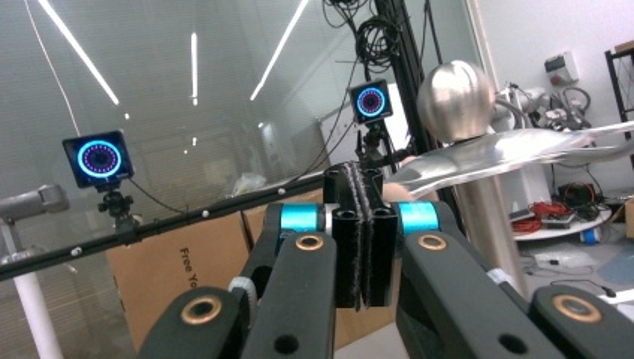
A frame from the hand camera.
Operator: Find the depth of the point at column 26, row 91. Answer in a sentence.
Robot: The image puts the point at column 26, row 91 at a depth of 7 ft.
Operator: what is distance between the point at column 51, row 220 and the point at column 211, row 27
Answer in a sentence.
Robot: The point at column 51, row 220 and the point at column 211, row 27 sit about 6 ft from each other.
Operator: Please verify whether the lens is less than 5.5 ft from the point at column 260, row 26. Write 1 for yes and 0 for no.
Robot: 0
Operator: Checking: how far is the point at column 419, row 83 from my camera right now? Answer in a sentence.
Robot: In this image, the depth of the point at column 419, row 83 is roughly 4 ft.
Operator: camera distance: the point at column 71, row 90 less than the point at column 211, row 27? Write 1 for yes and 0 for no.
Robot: 1
